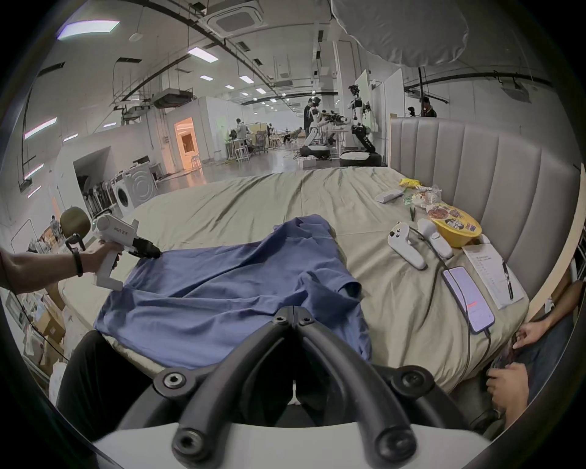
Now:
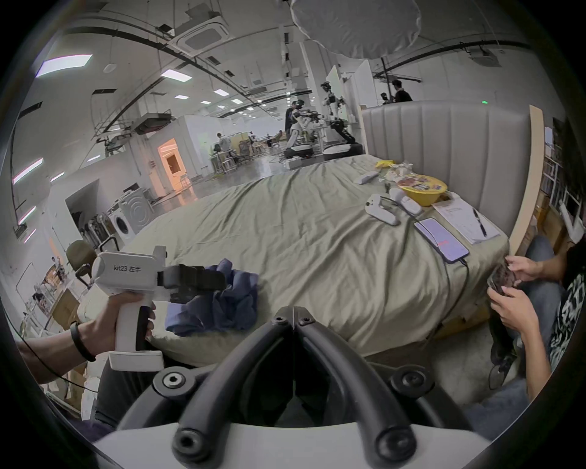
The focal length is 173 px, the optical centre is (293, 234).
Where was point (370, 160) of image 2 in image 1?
[393, 175]
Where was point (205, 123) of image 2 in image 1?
[226, 108]
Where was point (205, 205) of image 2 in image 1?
[204, 194]
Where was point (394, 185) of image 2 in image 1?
[422, 213]
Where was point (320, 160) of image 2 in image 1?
[336, 165]
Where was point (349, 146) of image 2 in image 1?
[368, 154]
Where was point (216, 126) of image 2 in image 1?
[236, 112]
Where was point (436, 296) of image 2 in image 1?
[451, 376]
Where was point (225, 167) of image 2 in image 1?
[238, 155]
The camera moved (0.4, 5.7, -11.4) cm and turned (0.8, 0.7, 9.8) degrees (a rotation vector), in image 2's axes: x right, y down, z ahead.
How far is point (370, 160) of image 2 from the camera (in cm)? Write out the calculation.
In image 1: (393, 175)
Lens distortion: too large to triangulate
Depth by eye ≈ 97.8 cm
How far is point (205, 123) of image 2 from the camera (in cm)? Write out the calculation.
In image 1: (226, 108)
Lens distortion: too large to triangulate
Depth by eye ≈ 589.1 cm
